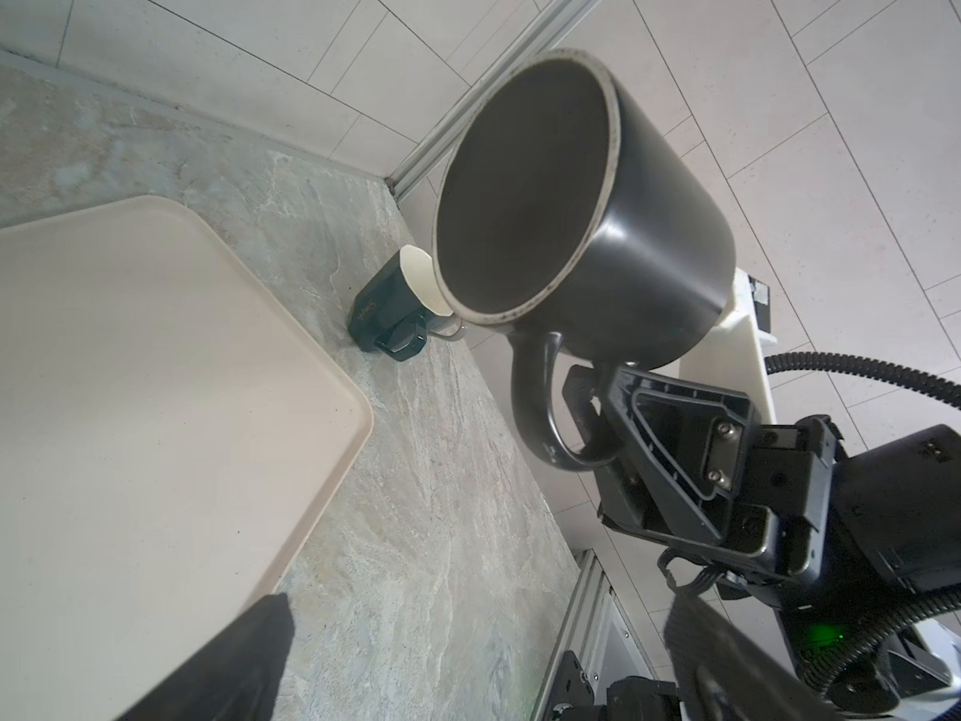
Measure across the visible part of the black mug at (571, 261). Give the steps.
Actual size ≈ 10.8 cm
Edges: (467, 129), (655, 367)
Size in the image = sqrt((655 - 467)^2 + (367 - 129)^2) = 303 px
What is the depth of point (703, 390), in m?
0.180
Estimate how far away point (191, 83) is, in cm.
42.7
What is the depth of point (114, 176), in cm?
33.7
